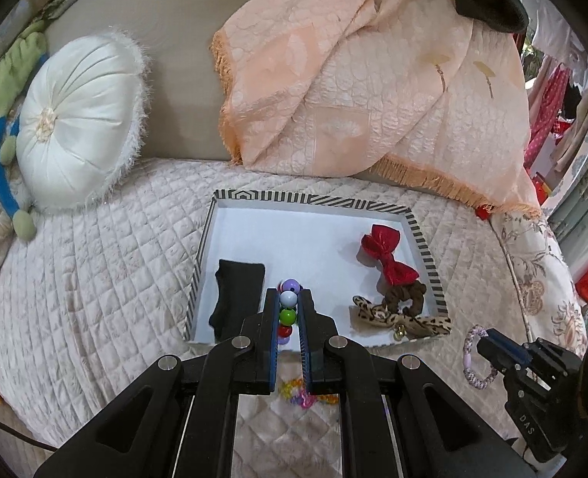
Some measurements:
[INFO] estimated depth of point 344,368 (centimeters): 6.4
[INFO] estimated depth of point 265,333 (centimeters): 8.3
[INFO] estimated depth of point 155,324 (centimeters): 24.1
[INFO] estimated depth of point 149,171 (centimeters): 41.6
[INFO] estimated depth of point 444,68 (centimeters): 28.7
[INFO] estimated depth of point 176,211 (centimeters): 35.4
